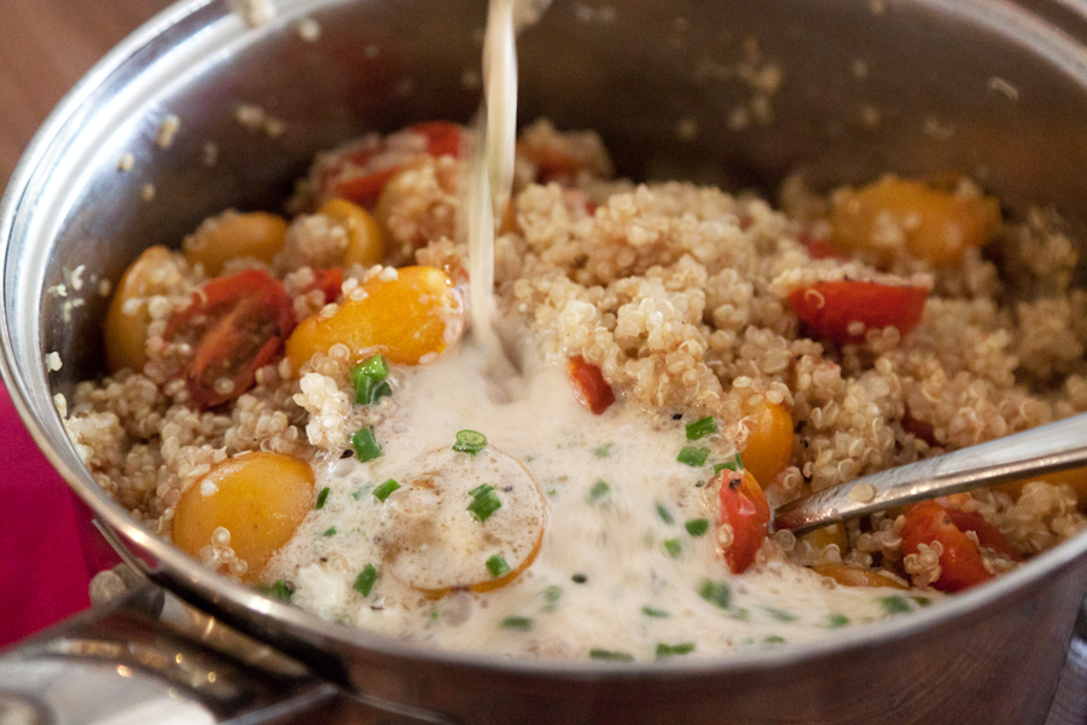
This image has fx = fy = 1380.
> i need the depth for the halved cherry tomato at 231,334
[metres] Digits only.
0.256
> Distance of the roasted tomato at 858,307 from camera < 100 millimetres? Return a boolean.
False
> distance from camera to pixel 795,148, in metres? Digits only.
0.304
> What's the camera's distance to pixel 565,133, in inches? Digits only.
12.3
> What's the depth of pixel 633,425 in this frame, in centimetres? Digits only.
23.4
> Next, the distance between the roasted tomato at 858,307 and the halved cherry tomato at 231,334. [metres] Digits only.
0.115
